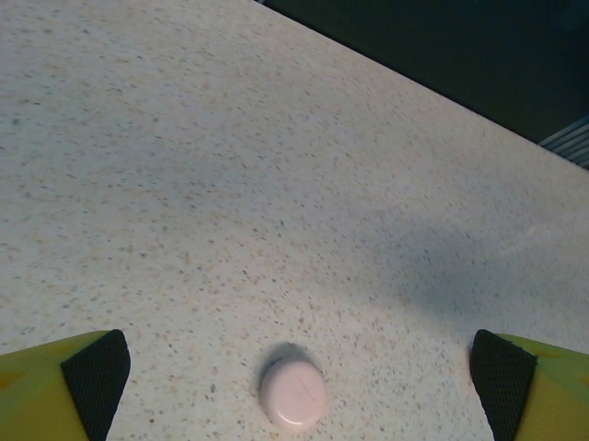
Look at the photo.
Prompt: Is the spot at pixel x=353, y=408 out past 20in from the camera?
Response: no

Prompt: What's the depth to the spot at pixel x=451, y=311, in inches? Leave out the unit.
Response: 14.5

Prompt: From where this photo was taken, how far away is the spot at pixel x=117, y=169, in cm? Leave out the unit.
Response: 27.1

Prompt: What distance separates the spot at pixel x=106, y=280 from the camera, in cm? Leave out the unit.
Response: 24.1

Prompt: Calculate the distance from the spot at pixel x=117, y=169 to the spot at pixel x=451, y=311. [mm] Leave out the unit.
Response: 341

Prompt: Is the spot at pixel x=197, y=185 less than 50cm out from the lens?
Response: yes

